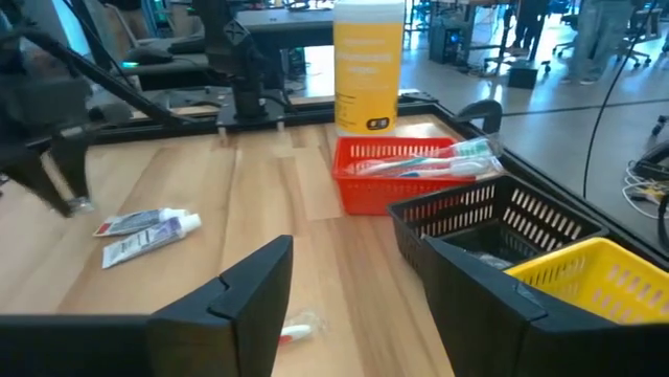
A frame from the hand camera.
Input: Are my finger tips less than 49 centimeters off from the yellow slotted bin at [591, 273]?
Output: yes
